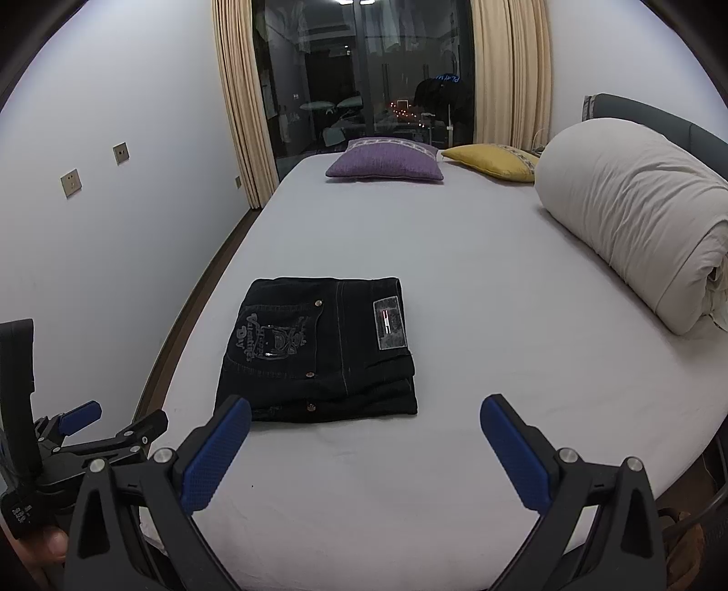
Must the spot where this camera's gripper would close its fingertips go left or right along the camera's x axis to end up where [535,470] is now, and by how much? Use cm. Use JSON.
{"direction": "right", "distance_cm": 5.2}

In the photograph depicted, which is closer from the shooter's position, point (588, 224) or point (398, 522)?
point (398, 522)

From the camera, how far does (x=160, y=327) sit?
1.371 meters

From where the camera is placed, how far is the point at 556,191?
0.539 metres

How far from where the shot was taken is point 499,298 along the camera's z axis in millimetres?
424

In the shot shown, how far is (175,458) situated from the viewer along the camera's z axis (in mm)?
63

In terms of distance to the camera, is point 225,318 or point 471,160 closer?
point 225,318

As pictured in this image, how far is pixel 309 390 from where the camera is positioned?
29.0cm

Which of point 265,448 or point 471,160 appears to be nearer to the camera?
point 265,448

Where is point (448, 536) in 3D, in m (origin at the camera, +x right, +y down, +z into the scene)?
(0.077, 0.202, 0.186)

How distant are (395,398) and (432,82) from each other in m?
3.051

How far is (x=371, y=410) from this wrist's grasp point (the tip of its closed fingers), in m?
0.168

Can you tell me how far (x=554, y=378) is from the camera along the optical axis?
0.299 m

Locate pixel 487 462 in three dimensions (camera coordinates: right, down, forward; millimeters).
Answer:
(126, 151, 236)

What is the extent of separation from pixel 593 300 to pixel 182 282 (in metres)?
2.073

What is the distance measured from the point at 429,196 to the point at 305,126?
10.356ft

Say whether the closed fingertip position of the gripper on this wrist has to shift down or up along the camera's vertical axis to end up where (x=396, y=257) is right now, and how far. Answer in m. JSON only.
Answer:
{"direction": "up", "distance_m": 0.142}

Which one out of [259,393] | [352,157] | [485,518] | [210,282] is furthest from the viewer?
[210,282]

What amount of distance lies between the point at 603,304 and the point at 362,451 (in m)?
0.516

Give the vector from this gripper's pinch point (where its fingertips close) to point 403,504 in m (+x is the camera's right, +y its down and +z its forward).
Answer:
(0.036, 0.141, 0.085)

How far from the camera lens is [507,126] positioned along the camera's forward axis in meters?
2.197

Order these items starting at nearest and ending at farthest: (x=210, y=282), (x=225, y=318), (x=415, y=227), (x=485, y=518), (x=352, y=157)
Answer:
(x=485, y=518)
(x=225, y=318)
(x=415, y=227)
(x=352, y=157)
(x=210, y=282)

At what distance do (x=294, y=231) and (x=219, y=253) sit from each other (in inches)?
72.28

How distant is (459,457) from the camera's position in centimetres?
24.4

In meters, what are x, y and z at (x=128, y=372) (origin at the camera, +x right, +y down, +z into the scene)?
(-1.238, 0.308, 1.060)

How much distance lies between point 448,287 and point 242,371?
33.7 cm

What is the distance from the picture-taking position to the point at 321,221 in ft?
2.177
